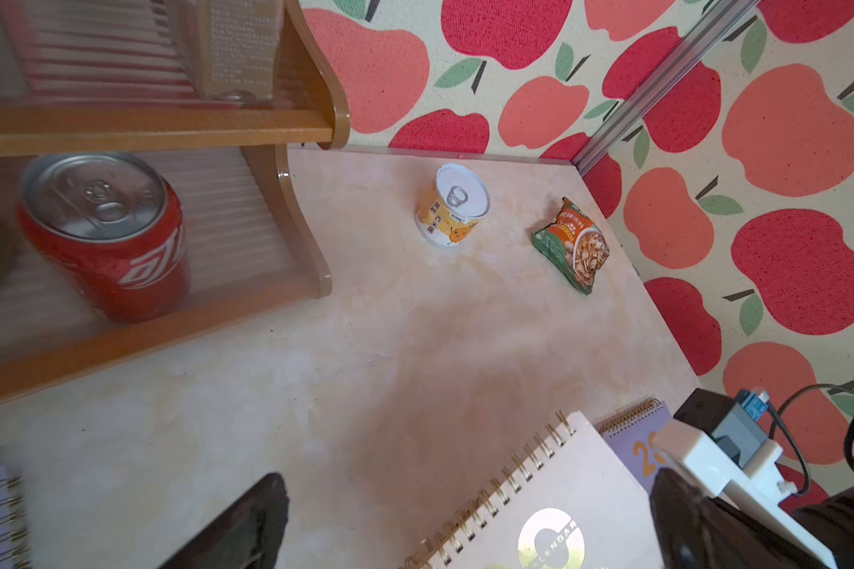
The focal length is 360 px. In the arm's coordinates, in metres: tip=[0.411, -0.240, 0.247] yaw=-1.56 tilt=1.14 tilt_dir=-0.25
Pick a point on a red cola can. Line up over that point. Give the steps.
Red cola can: at (97, 209)
Spot straight below the gripper: (311, 526)
Error right in the picture ≈ -0.150 m
Error up in the picture ≈ 0.119 m
Picture right, in the arm's axes = (cos(yaw), sin(yaw)) = (cos(-1.56), sin(-1.56)) = (0.011, -1.000)
Picture up, in the arm's axes = (-sin(yaw), cos(yaw)) = (1.000, 0.011)
Move = error right × picture right + error up × picture up = -0.150 × (0.011, -1.000) + 0.119 × (1.000, 0.011) = (0.117, 0.151) m
Target = tip + move = (0.411, -0.240) + (0.117, 0.151) = (0.528, -0.089) m
Length of the move = √(0.117² + 0.151²) = 0.191 m
Lined up before the move (within 0.02 m)? 0.191 ≥ 0.02, so no
